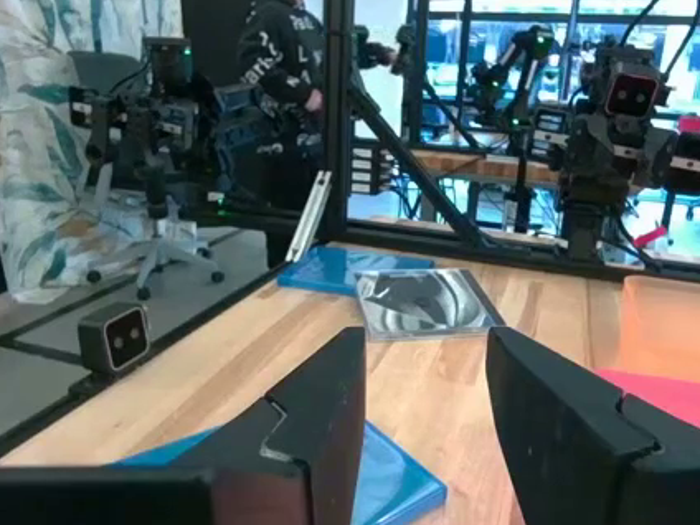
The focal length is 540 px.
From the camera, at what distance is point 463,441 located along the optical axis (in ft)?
1.227

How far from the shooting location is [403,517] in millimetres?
302

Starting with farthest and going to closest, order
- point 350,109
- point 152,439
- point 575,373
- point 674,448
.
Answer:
1. point 350,109
2. point 152,439
3. point 575,373
4. point 674,448

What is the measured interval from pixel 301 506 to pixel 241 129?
2.986 feet

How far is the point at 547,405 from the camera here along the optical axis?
74 millimetres

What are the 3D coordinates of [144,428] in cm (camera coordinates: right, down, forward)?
(-14.5, 11.8, 38.8)

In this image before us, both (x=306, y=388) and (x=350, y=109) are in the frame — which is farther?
(x=350, y=109)

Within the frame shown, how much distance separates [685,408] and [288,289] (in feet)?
1.389

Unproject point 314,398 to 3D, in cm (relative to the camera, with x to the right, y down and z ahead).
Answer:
(-0.5, 1.9, 7.4)

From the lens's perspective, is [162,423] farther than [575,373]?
Yes

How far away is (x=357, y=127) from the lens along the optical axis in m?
0.817

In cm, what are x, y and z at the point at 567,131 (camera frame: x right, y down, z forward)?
(23.8, -14.3, 56.9)

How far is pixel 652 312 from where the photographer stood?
1.704 feet

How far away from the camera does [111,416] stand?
402 millimetres

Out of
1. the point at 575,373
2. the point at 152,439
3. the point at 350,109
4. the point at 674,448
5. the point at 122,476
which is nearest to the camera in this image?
the point at 122,476

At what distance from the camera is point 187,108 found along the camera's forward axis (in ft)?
2.774

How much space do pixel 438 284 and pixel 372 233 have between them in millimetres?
218

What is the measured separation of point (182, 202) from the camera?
933 millimetres

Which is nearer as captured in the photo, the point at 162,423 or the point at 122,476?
the point at 122,476

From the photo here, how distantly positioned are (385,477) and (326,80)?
582 mm

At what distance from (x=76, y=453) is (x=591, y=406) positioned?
1.246ft

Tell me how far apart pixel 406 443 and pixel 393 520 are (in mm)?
78

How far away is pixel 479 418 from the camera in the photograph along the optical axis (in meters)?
0.399
